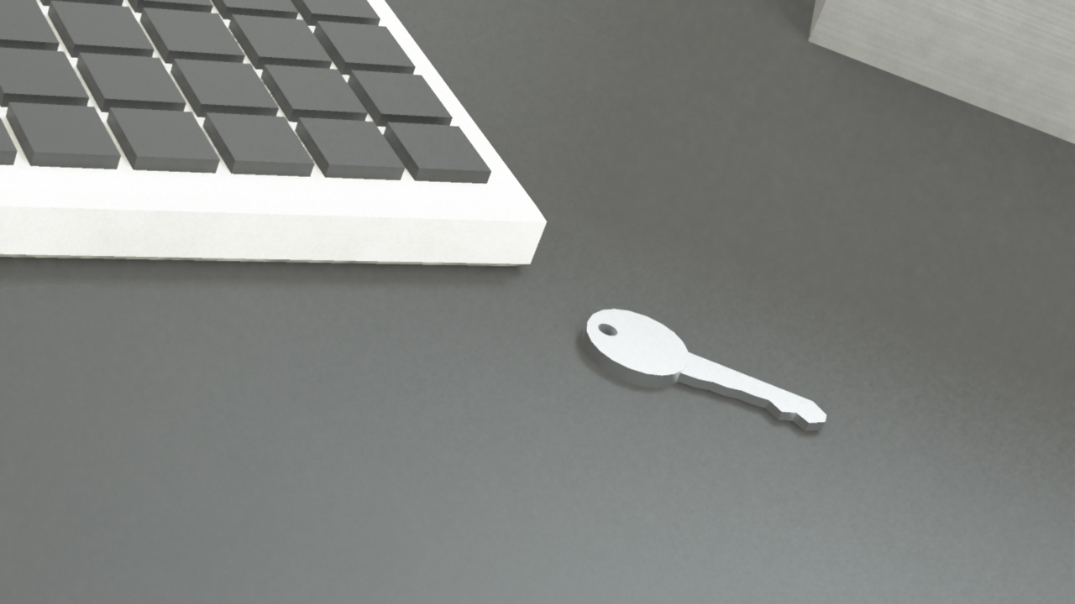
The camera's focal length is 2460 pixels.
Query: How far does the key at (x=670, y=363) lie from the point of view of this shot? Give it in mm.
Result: 463 millimetres.
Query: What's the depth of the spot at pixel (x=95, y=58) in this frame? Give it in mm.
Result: 459 millimetres.
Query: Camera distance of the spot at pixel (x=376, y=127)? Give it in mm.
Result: 473 millimetres.
